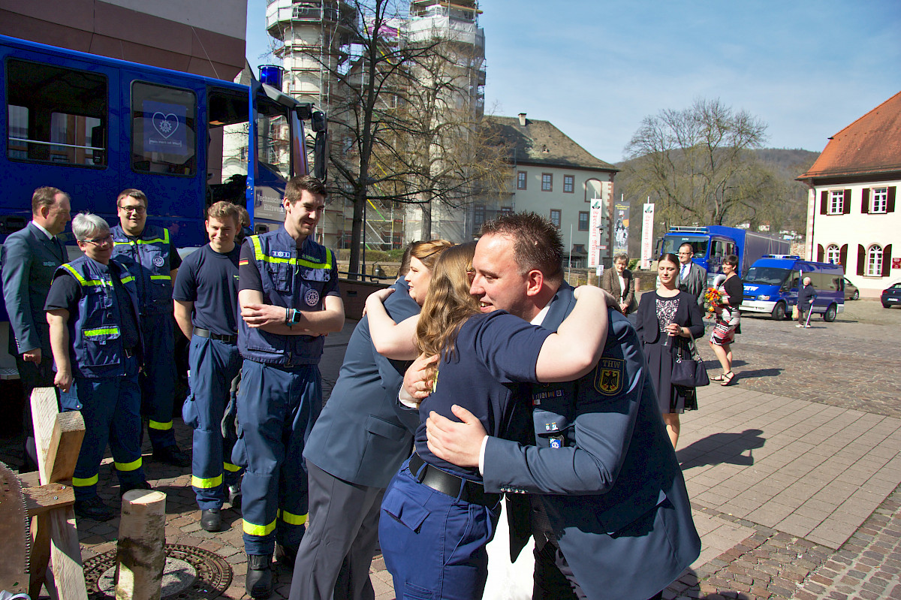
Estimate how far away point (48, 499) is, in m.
2.29
